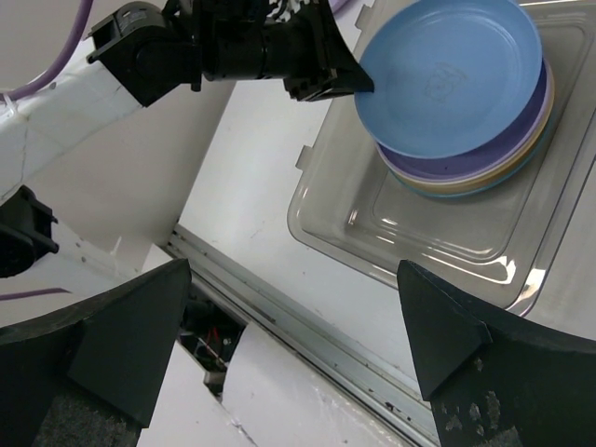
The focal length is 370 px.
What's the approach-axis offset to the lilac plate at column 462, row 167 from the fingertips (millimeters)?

about 216mm

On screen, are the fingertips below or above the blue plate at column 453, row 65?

below

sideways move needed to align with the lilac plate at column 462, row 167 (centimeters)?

17.2cm right

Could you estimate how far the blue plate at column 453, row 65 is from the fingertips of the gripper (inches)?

about 14.8in

